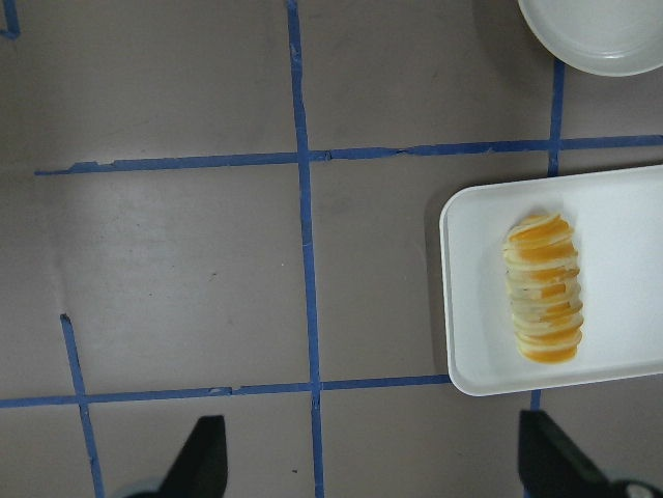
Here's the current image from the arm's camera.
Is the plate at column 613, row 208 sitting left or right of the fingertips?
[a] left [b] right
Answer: b
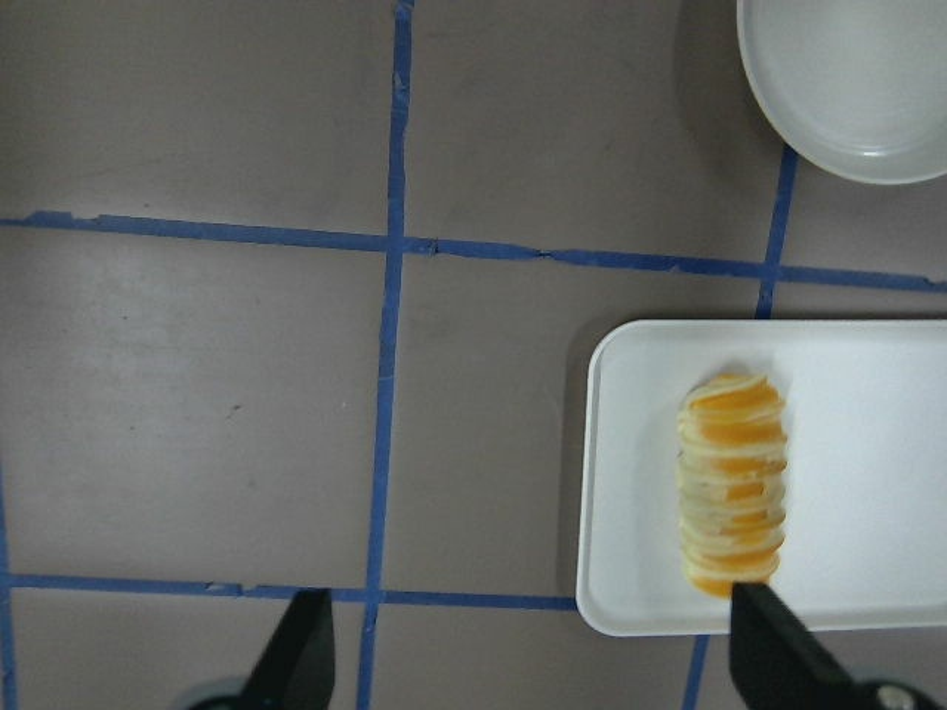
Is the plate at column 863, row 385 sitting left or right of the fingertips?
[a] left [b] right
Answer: b
